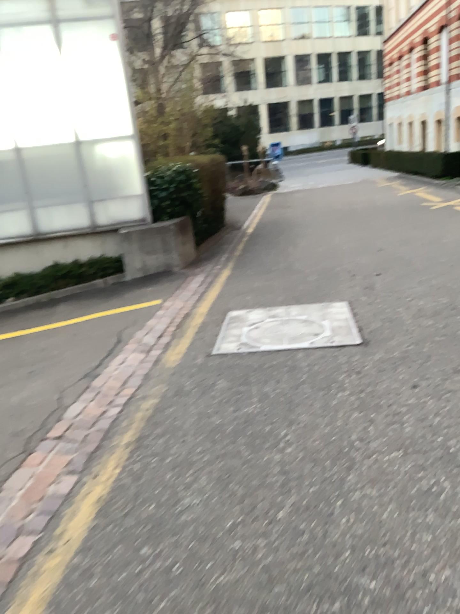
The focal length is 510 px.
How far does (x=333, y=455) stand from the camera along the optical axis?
2.40m

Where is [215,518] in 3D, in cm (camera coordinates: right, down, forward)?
(-5, 89, 209)

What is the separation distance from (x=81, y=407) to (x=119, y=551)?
4.33 feet

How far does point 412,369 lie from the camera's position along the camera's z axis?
3172 millimetres

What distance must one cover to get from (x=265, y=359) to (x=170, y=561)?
1863 mm

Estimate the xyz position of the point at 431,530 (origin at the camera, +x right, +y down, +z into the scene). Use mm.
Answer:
(738, 837, 1872)

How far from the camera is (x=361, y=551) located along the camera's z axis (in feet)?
5.94

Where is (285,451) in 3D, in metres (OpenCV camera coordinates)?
(0.27, 0.73, 2.49)

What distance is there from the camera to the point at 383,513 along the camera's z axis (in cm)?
199

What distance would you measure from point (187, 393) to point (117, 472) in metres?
0.85

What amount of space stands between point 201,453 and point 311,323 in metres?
1.87

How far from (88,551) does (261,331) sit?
2.41 m

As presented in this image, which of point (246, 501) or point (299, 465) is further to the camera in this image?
point (299, 465)

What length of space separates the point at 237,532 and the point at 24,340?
3.49 meters

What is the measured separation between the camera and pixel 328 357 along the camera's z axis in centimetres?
353

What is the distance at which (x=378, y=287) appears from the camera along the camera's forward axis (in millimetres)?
4871

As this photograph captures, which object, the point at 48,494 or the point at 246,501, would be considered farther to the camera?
the point at 48,494

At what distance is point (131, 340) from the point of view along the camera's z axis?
432cm

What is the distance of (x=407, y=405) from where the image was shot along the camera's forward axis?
276 centimetres

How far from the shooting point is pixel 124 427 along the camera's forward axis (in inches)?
115
